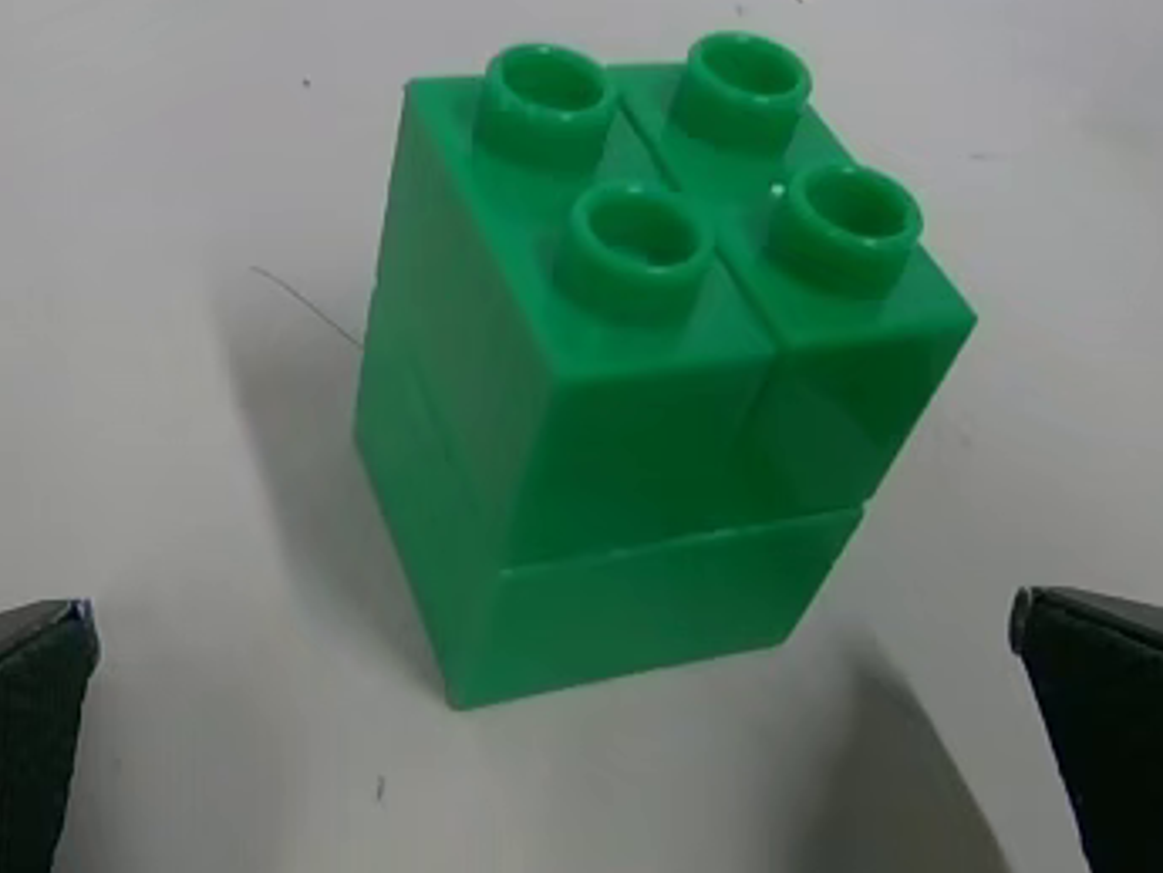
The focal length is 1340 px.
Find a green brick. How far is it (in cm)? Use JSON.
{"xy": [817, 234], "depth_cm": 8.5}
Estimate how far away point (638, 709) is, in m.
0.106
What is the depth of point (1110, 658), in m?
0.086
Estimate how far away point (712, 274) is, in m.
0.086
